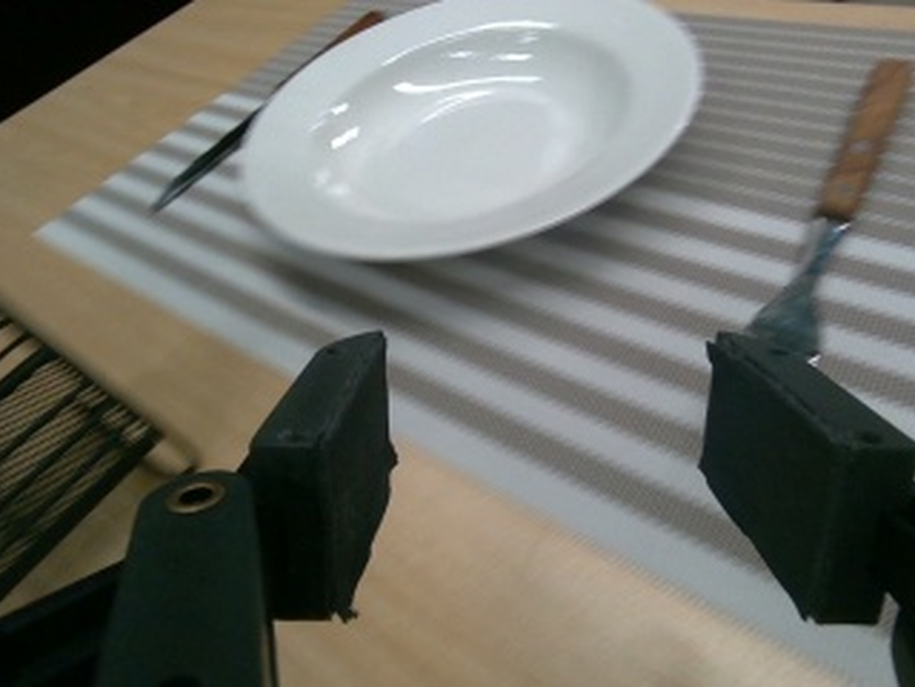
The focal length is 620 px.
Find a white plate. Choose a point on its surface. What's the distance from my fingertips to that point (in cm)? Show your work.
Where the fingertips would meet: pixel (542, 379), depth ≈ 11.2 cm
White plate: pixel (487, 113), depth ≈ 32.3 cm
Forward = object depth − fingertip depth = 32.3 − 11.2 = 21.1 cm
Right of the fingertips ≈ -1.2 cm
Down from the fingertips ≈ -12.6 cm
Straight-line distance = √(forward² + right² + down²) = √(21.1² + (-1.2)² + (-12.6)²) = 24.6 cm
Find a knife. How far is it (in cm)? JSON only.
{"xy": [224, 150], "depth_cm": 37.2}
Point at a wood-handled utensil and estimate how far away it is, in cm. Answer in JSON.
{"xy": [782, 324], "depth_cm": 21.2}
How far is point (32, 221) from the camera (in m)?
0.370
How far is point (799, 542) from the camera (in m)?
0.077
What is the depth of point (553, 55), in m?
0.322
